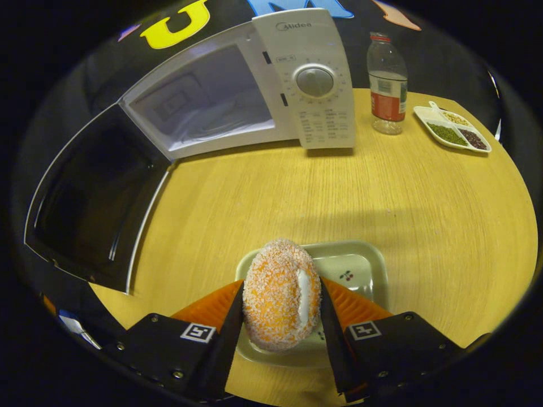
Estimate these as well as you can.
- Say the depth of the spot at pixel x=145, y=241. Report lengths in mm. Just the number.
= 290
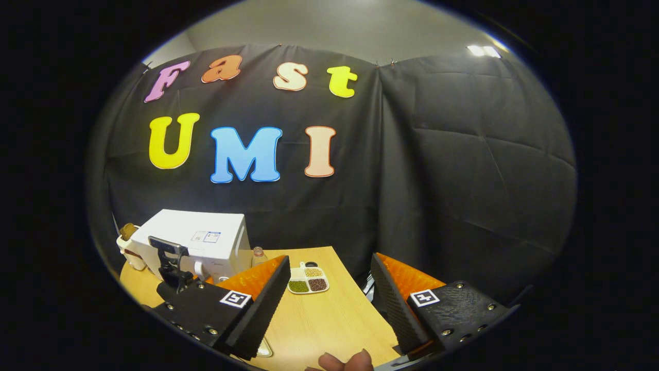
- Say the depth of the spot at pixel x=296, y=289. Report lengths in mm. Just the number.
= 462
